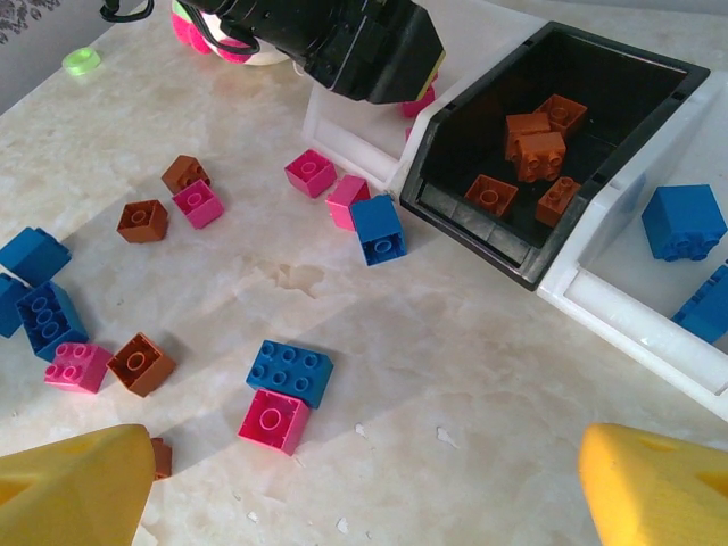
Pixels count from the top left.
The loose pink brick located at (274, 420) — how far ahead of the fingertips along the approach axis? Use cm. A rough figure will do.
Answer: approximately 14 cm
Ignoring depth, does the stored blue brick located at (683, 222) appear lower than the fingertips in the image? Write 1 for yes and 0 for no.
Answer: 0
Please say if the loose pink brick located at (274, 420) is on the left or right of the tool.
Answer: left
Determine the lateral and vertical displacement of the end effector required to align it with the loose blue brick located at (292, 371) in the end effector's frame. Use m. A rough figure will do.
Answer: left by 0.05 m and down by 0.11 m
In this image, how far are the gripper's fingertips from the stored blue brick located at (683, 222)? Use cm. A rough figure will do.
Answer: approximately 29 cm
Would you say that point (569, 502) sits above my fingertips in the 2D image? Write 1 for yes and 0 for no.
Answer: 0
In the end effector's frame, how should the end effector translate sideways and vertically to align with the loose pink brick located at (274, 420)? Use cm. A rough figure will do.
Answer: left by 6 cm and down by 13 cm
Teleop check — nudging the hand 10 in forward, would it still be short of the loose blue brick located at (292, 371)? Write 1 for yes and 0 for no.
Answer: 0
